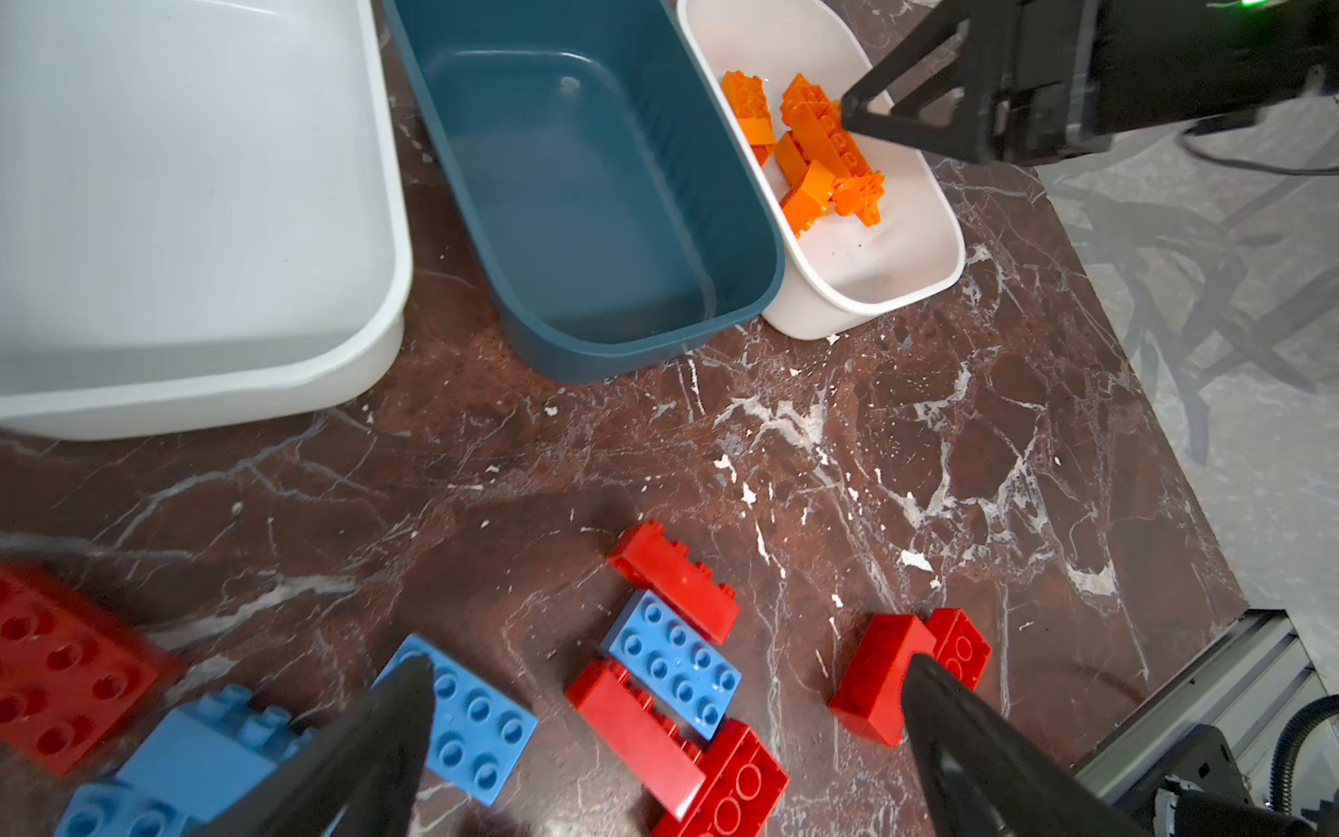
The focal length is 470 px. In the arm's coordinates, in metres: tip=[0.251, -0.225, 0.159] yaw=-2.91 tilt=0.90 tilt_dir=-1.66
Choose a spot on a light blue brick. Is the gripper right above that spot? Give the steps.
Light blue brick: at (109, 809)
Where the gripper would land: (546, 644)
Offset right in the picture ≈ -0.135 m
Offset up in the picture ≈ -0.040 m
Picture right, in the arm's axes = (cos(yaw), sin(yaw)) = (cos(-2.91), sin(-2.91)) = (-0.973, -0.230)
Picture up, in the arm's axes = (-sin(yaw), cos(yaw)) = (0.230, -0.973)
Move = offset right * picture right + offset up * picture up = -0.135 * (-0.973, -0.230) + (-0.040) * (0.230, -0.973) = (0.122, 0.070) m
Goal = tip + move = (0.251, -0.225) + (0.122, 0.070) = (0.373, -0.155) m
Length of the move = sqrt(0.122^2 + 0.070^2) = 0.141 m
Lined up (within 0.02 m)? 0.141 >= 0.02, so no
